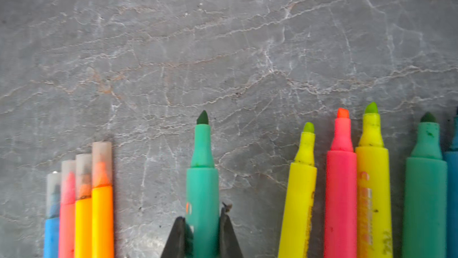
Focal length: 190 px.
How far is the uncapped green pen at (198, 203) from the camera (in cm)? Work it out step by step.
True size ≈ 1.4 cm
Endpoints: (186, 203), (218, 203)
Size in the image = 218 - 186 = 32 px
Depth = focal length × true size / size in the image = 190 × 1.4 / 32 = 8.3 cm
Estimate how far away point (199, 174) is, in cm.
8.5
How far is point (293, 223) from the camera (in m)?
0.113
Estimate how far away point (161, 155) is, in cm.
15.9
